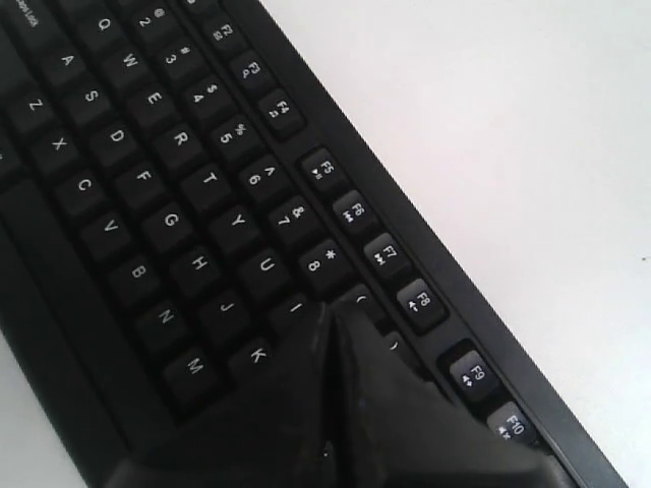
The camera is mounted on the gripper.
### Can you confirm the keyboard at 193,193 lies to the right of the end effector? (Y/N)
N

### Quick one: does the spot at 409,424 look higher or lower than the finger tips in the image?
lower

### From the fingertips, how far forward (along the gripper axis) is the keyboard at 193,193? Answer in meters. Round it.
0.07 m

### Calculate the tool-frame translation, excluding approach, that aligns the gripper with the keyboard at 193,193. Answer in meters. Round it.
left 0.05 m, up 0.02 m

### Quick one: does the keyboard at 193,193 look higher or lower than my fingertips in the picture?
higher

